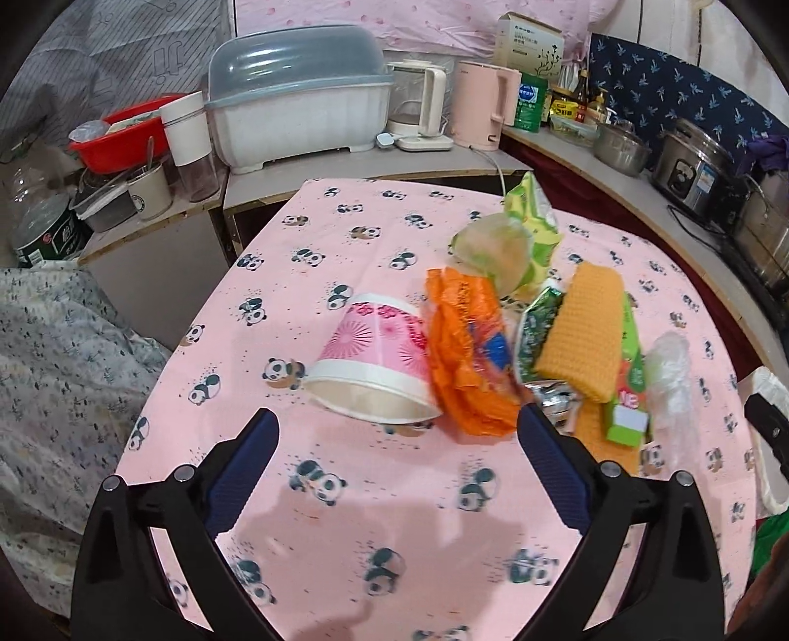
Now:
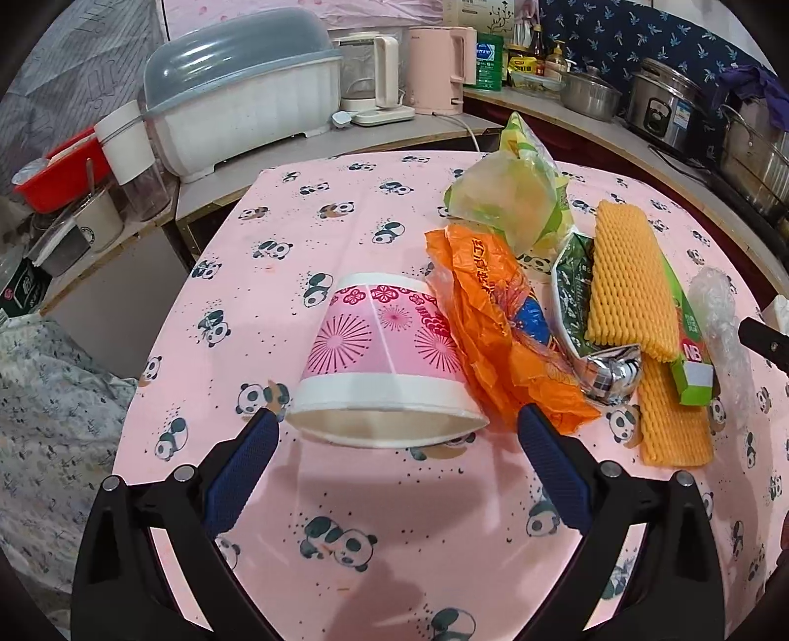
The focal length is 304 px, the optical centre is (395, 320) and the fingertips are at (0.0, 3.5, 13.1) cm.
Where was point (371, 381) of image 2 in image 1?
[365, 369]
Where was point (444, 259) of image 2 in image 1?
[436, 293]
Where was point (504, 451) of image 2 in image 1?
[450, 440]
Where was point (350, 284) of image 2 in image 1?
[364, 300]
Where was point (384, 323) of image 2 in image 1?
[382, 332]
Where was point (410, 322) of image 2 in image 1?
[400, 335]
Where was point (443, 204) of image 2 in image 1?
[451, 244]
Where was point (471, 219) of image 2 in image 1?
[470, 262]
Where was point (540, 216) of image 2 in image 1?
[518, 271]
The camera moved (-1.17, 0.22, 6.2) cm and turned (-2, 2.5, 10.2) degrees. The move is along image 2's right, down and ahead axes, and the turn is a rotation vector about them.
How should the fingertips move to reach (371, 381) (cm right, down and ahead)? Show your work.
Same point in image 1: (365, 369)
Lens distortion: small
Corrected for the turn = (365, 369) rotated by (2, -2.5, -10.2) degrees = (360, 364)
Shift in y = 364 - 381 = -17 px
Pixels from centre = 364 - 320 = 44 px
Depth = (focal length * move down - pixels from centre * move ahead) / shift = (304 * 0.22 - 44 * 6.2) / (-17) = (66.88 - 272.8) / (-17) = -205.92 / (-17) = 12.1 cm
Right of the camera = (x - centre x) * depth / focal length = (371 - 395) * 12.1 / 304 = -1.0 cm
Down from the camera = (y - centre y) * depth / focal length = (381 - 320) * 12.1 / 304 = 2.4 cm
From the fingertips = (right, down, depth) - fingertips = (-1.0, 2.4, 12.1) - (0.0, 3.5, 13.1) = (-1.0, -1.1, -1.0) cm
Would the fingertips close on that exact spot? maybe
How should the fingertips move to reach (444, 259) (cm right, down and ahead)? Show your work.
Same point in image 1: (436, 293)
Lens distortion: small
Corrected for the turn = (436, 293) rotated by (2, -2.5, -10.2) degrees = (416, 277)
Shift in x = 416 - 444 = -28 px
Pixels from centre = 416 - 395 = 21 px
Depth = (focal length * move right - pixels from centre * move ahead) / shift = (304 * (-1.17) - 21 * 6.2) / (-28) = (-355.68 - 130.2) / (-28) = -485.88 / (-28) = 17.4 cm
Right of the camera = (x - centre x) * depth / focal length = (444 - 395) * 17.4 / 304 = 2.8 cm
Down from the camera = (y - centre y) * depth / focal length = (259 - 320) * 17.4 / 304 = -3.5 cm
From the fingertips = (right, down, depth) - fingertips = (2.8, -3.5, 17.4) - (0.0, 3.5, 13.1) = (2.8, -7.0, 4.3) cm
Would the fingertips close on that exact spot? no
